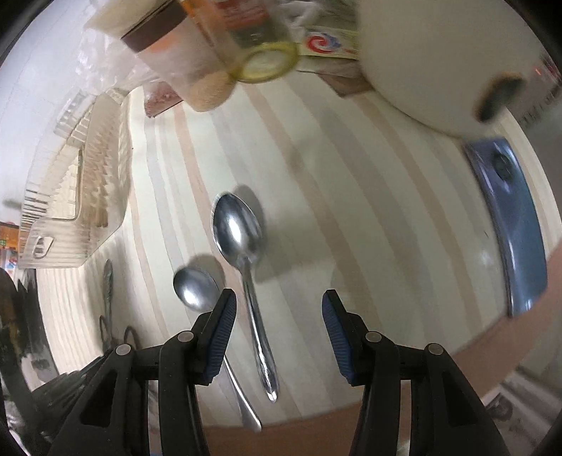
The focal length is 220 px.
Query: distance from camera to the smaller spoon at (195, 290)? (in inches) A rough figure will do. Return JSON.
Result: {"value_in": 6}
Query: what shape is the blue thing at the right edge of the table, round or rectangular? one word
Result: rectangular
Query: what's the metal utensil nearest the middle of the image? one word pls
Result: spoon
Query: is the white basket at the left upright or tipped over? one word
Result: upright
